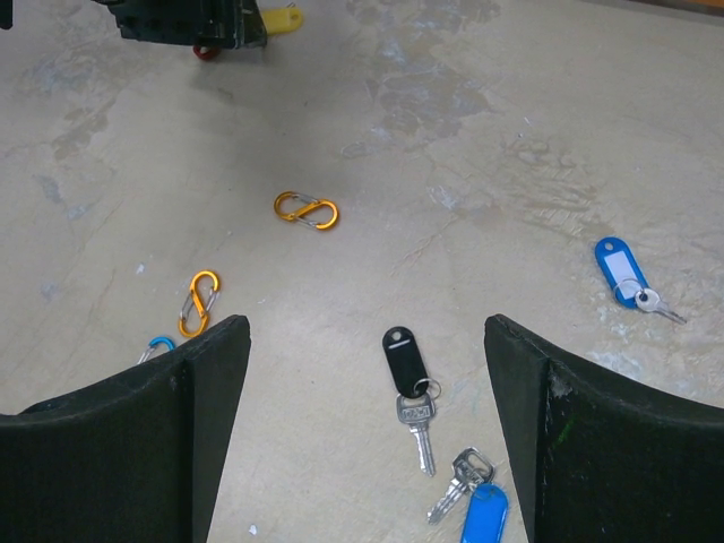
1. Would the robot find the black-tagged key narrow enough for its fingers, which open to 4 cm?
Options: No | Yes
Yes
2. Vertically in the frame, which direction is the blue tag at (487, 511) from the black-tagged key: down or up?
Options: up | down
down
